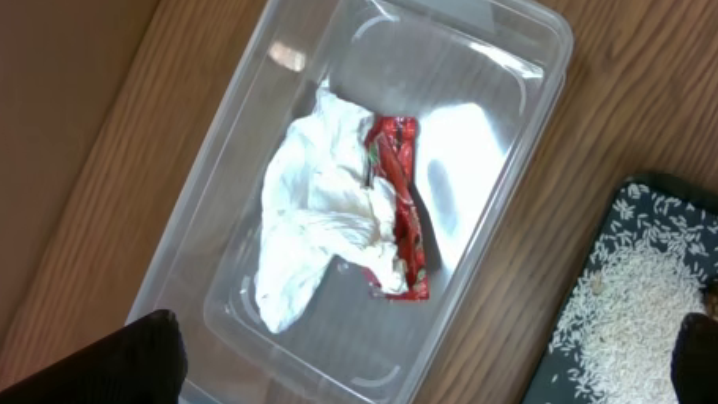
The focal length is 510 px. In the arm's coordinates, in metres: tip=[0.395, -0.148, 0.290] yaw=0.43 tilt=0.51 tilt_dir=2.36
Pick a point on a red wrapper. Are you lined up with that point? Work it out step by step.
Red wrapper: pixel (390, 141)
Going straight down, the gripper lands at: (504, 216)
Offset right in the image ≈ -0.084 m
Offset up in the image ≈ 0.056 m
Image right, in the arm's axes = (cos(yaw), sin(yaw)) = (cos(0.43), sin(0.43)) = (0.909, 0.417)
Image up, in the arm's axes = (-sin(yaw), cos(yaw)) = (-0.417, 0.909)
Move = offset right × image right + offset up × image up = -0.084 × (0.909, 0.417) + 0.056 × (-0.417, 0.909) = (-0.100, 0.016) m
Goal = tip + move = (0.395, -0.148) + (-0.100, 0.016) = (0.295, -0.132) m
Distance to move = √((-0.100)² + 0.016²) = 0.101 m
Lined up (within 0.02 m)? 0.101 ≥ 0.02, so no
